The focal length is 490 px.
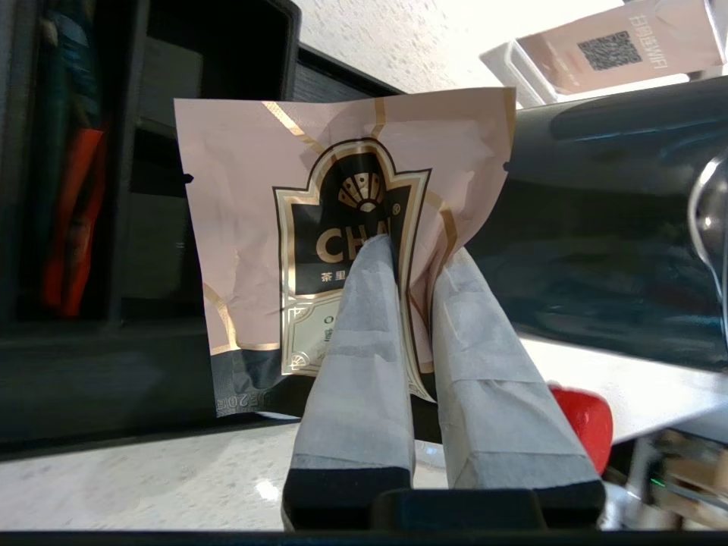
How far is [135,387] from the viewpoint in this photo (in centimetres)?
27.3

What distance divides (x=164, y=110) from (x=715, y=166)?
24.4 centimetres

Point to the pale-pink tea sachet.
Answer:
[243, 205]

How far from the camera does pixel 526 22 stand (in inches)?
20.28

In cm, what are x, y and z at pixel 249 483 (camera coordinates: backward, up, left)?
(-32.9, -14.1, 7.7)

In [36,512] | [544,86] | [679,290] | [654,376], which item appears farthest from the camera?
[654,376]

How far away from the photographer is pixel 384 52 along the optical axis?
403mm

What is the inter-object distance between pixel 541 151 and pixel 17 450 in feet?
0.928

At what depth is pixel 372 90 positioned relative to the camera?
0.374 metres

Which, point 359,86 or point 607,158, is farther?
point 359,86

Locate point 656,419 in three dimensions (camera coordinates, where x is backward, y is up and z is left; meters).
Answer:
(-0.878, -0.264, -0.526)

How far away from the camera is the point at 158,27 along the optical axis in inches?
9.92

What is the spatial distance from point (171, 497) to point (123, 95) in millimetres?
228

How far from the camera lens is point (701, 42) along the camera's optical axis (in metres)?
0.401

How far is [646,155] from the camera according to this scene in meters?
0.184

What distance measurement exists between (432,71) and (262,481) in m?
0.364

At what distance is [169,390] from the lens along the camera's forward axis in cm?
28.5

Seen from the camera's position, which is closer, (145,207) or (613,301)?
(613,301)
